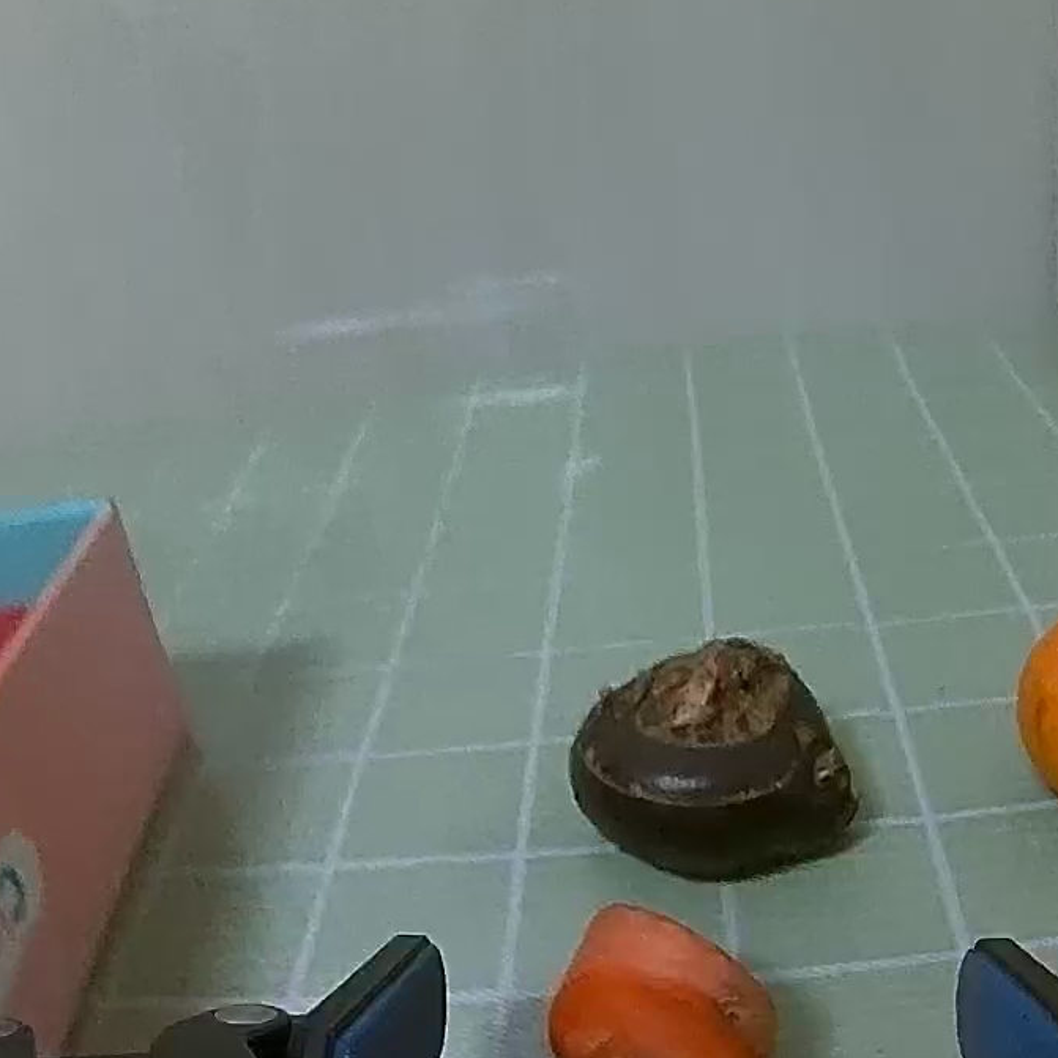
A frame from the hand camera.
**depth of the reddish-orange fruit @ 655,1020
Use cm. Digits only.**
14.4

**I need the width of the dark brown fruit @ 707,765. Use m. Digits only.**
0.043

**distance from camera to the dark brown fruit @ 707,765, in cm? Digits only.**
18.8

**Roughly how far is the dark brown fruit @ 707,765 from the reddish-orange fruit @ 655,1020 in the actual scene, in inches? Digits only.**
2.1

